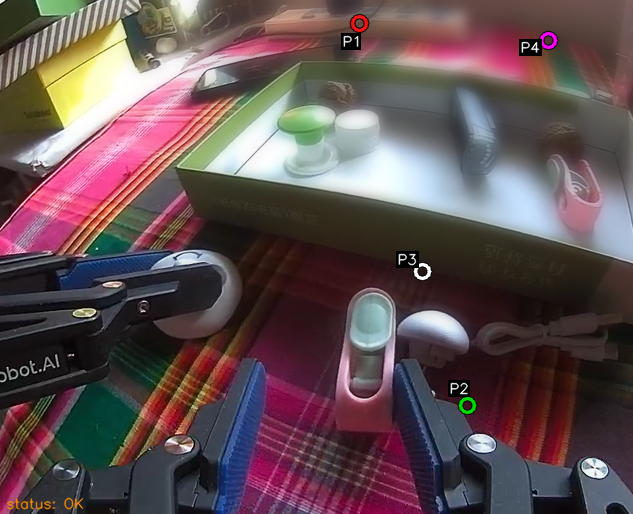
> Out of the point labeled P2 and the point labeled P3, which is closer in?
The point labeled P2 is closest.
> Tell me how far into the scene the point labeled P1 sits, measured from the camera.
The camera is 398 mm from the point labeled P1.
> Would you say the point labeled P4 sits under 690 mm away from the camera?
yes
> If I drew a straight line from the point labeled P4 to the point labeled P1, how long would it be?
Close to 252 mm.
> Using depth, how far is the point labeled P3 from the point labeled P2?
~63 mm
